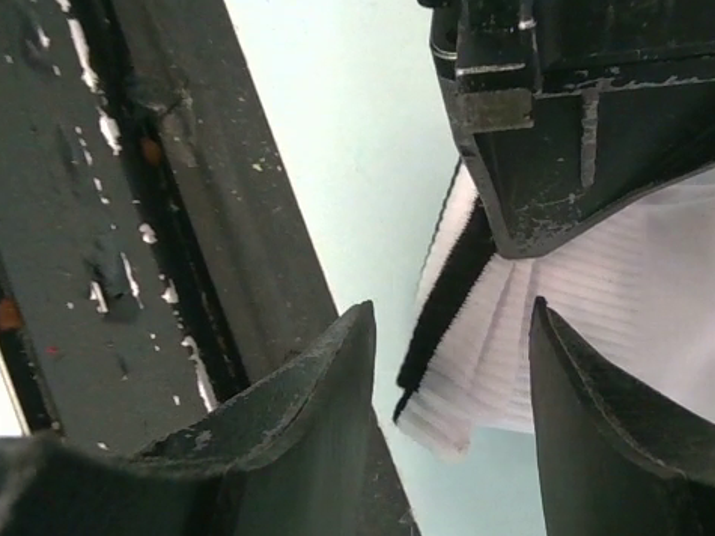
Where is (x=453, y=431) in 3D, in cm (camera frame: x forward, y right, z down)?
(18.6, 2.8, 4.7)

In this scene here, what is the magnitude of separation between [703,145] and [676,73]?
37mm

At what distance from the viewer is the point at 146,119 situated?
20.7 centimetres

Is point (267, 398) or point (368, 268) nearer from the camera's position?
point (267, 398)

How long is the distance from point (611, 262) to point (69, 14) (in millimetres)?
169

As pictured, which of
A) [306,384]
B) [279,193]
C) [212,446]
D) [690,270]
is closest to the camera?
[212,446]

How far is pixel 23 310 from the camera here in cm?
19.2

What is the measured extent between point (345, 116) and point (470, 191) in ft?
0.140

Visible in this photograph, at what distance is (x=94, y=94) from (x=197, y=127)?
3.1cm

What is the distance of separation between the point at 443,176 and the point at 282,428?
12.1cm

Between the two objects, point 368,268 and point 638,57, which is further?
point 368,268

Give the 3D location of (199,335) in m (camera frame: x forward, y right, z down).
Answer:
(0.195, -0.044, 0.019)

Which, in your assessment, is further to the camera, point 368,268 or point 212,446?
point 368,268

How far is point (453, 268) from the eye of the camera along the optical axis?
0.595 feet

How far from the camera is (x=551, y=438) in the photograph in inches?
4.20

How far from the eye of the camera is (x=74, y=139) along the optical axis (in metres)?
0.192

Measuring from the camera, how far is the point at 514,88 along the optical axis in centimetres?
7.6

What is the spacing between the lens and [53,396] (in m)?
0.192

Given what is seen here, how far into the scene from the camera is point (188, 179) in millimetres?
210

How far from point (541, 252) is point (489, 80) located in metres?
0.095

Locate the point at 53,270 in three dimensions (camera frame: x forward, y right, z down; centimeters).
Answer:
(19.2, -8.2, 0.0)

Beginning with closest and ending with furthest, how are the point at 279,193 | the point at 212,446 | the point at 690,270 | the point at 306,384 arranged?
the point at 212,446 → the point at 306,384 → the point at 690,270 → the point at 279,193

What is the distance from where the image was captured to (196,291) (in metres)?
0.205
